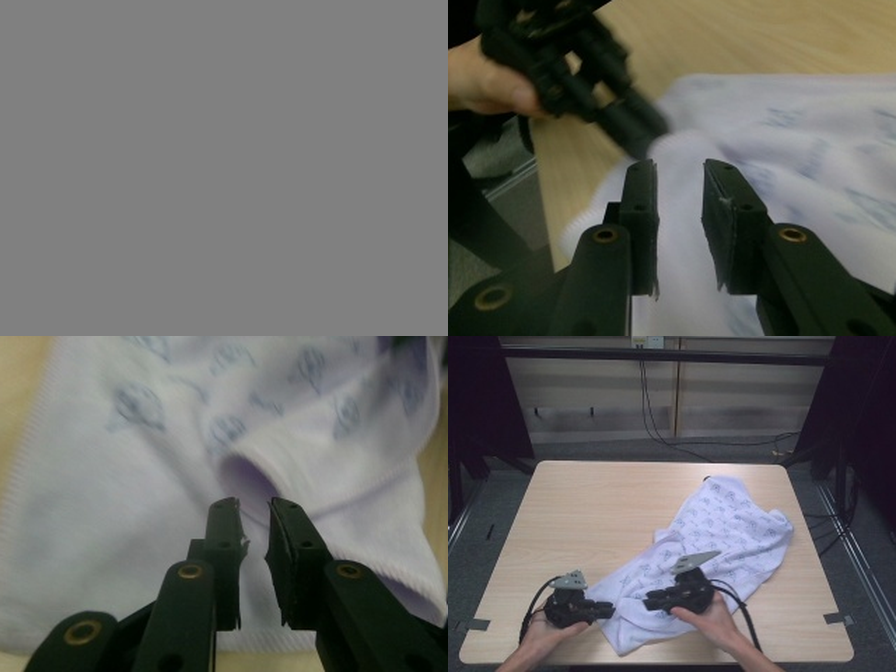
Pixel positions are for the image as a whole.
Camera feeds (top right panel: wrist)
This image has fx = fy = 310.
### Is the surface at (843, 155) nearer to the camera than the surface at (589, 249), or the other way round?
The surface at (589, 249) is closer to the camera.

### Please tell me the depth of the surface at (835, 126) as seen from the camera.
Estimated at 18.6 cm.

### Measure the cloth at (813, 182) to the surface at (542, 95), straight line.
It's about 16.4 cm.

